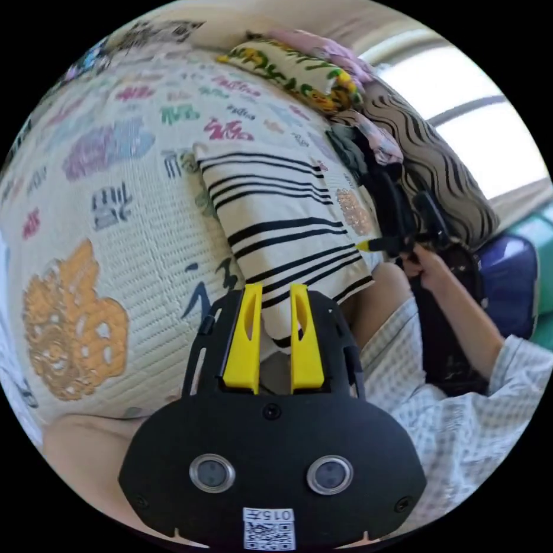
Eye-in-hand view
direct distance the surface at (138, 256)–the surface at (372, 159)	1000 mm
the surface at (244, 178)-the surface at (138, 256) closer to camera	the surface at (138, 256)
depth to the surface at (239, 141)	302 mm
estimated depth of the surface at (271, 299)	245 mm
